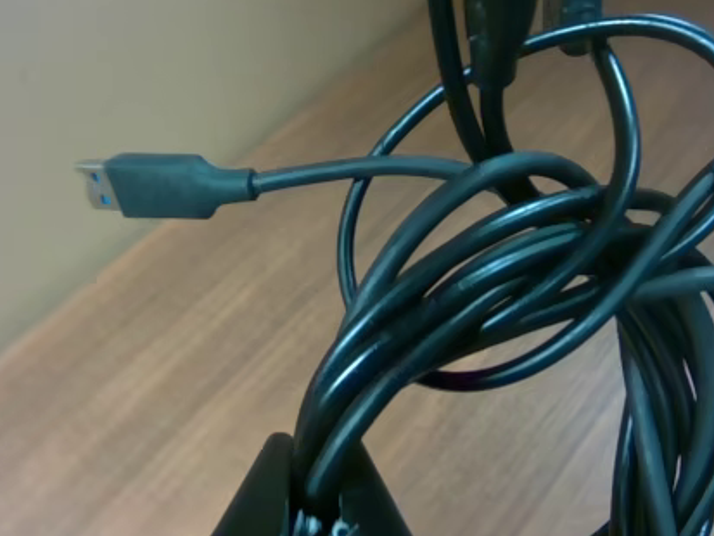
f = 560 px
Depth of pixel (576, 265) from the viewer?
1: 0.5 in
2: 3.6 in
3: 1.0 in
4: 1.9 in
2
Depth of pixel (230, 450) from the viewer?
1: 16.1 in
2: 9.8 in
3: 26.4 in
1
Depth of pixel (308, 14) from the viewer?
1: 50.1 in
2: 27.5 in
2
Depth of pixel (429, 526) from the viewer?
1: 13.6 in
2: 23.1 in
1
